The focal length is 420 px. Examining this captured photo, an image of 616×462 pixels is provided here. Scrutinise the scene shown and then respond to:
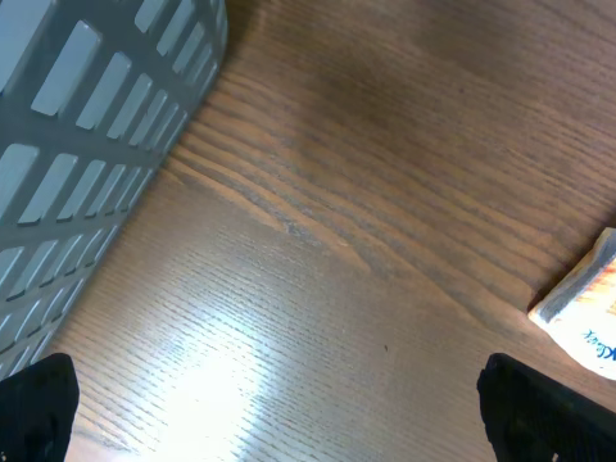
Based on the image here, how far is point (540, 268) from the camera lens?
274 mm

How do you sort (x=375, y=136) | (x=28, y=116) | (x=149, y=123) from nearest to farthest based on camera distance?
1. (x=28, y=116)
2. (x=149, y=123)
3. (x=375, y=136)

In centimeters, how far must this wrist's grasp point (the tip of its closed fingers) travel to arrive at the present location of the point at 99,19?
11.3

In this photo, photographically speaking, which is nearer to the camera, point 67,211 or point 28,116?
point 28,116

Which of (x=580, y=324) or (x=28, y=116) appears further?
(x=580, y=324)

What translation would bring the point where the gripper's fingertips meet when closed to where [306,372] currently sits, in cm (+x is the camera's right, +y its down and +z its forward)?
(0.7, 6.0, 18.2)

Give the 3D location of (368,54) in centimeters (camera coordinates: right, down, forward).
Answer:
(3.9, -11.4, 27.2)

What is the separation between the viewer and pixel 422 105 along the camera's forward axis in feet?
0.893

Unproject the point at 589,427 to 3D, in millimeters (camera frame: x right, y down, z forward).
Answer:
(43, 30, 66)

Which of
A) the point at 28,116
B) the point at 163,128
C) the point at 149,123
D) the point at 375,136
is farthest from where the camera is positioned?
the point at 375,136

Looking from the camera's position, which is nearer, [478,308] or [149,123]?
[149,123]

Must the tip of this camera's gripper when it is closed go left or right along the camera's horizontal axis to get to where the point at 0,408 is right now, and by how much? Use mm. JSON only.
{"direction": "left", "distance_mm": 45}

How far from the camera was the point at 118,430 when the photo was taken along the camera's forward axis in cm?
27.9

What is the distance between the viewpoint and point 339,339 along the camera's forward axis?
10.85 inches

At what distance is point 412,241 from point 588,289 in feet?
0.322

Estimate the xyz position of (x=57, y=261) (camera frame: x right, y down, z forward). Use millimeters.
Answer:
(-125, 15, 196)

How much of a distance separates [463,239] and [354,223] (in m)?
0.070

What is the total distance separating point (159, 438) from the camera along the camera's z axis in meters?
0.279

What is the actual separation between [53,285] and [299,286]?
14.5cm

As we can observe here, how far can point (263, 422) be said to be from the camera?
27.7cm

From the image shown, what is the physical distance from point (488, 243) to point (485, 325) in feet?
0.172

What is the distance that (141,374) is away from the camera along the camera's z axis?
0.278m

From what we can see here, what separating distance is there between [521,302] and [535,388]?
219 mm

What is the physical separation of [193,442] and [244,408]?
44 millimetres

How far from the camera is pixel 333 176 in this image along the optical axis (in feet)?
0.897

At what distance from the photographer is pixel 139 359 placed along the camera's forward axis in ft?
0.910

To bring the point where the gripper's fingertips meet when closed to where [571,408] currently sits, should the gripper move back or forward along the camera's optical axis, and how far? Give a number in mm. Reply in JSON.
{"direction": "back", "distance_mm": 24}
